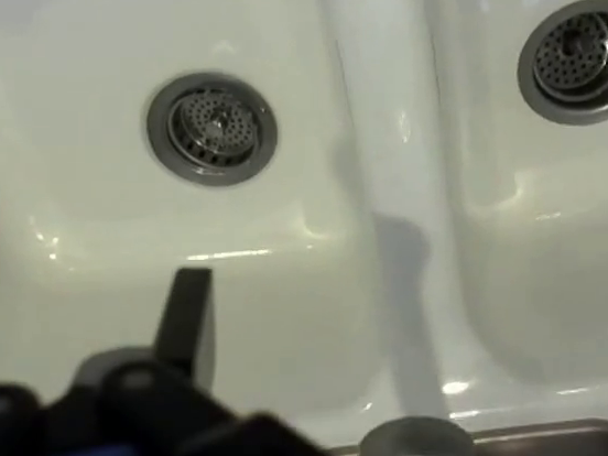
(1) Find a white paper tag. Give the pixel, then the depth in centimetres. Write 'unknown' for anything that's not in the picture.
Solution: unknown
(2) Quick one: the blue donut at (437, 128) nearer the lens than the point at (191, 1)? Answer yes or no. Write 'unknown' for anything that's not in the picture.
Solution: unknown
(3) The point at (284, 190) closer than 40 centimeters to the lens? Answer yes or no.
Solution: No
